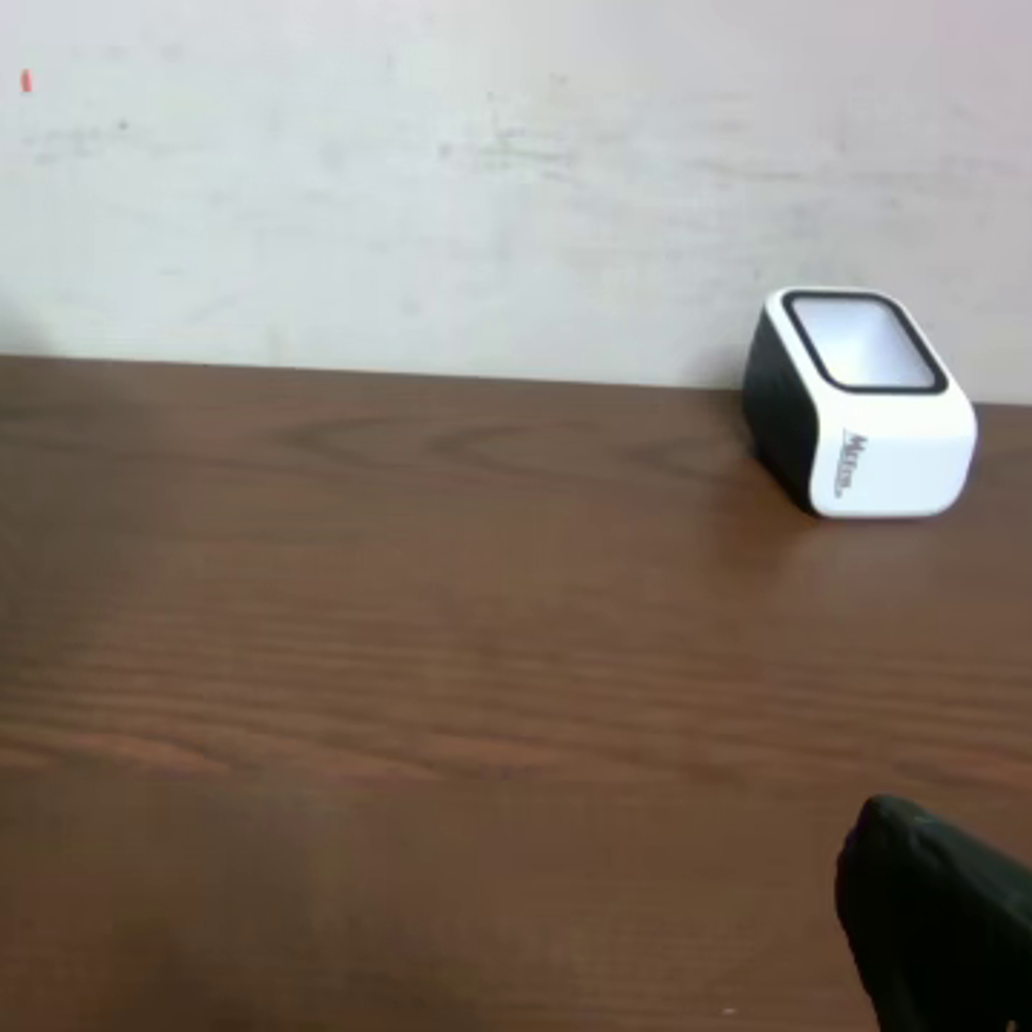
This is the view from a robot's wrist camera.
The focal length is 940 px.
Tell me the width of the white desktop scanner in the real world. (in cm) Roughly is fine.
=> 12
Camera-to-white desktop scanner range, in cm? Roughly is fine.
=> 47
